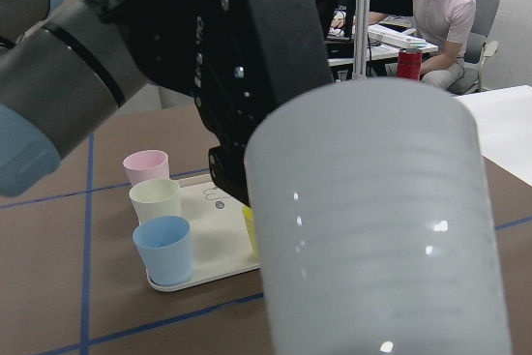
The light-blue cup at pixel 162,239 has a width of 6.7 cm.
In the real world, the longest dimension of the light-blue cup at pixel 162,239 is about 9.8 cm.
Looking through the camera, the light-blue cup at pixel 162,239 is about 65.3 cm away.
